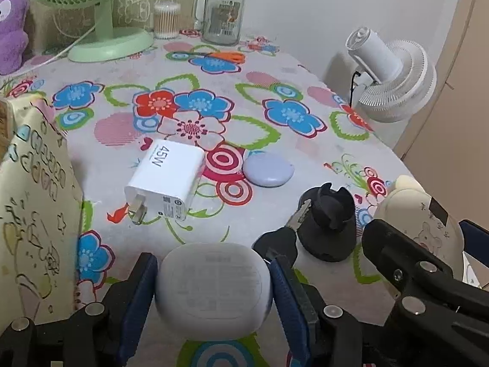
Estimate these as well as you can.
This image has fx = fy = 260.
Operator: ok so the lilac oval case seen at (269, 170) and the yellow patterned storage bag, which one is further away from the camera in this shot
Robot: lilac oval case
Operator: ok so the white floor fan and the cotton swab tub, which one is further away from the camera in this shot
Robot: white floor fan
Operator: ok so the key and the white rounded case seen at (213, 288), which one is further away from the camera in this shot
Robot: key
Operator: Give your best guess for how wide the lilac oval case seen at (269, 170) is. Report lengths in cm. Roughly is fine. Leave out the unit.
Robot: 5
